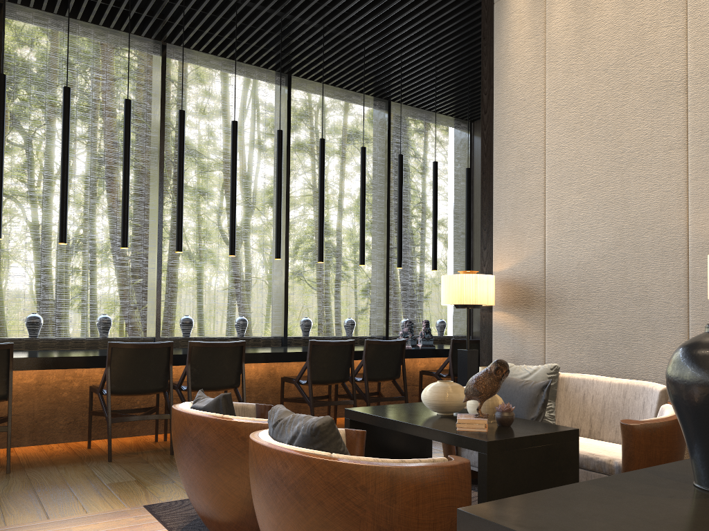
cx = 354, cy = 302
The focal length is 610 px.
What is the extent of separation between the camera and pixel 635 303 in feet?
11.7

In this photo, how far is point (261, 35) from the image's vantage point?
20.8 feet

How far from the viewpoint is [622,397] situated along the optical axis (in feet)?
10.9

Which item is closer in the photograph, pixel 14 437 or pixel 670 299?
pixel 670 299

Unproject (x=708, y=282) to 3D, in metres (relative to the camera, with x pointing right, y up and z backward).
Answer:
(1.66, 0.09, -2.87)

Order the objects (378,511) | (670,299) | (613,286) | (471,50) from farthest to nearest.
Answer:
(471,50) → (613,286) → (670,299) → (378,511)

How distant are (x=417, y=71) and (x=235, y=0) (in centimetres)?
249

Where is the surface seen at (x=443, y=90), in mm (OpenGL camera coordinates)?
(1139, 2702, -7845)

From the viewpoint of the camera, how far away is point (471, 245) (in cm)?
897

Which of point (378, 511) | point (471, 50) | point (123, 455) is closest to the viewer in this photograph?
point (378, 511)

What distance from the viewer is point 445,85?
7659 mm

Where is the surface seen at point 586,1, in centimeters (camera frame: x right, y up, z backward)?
(148, 192, -391)

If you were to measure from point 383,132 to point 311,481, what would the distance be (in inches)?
278

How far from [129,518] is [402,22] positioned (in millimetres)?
5126

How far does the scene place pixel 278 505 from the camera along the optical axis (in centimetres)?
186

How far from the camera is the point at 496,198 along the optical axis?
4522mm

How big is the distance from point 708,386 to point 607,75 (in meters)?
2.73

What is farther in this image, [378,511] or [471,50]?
[471,50]

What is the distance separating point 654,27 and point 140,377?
4.02 meters

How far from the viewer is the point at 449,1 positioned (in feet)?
18.5

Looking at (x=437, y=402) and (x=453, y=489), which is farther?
(x=437, y=402)

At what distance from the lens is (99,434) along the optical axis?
498cm

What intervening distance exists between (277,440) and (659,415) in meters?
2.06
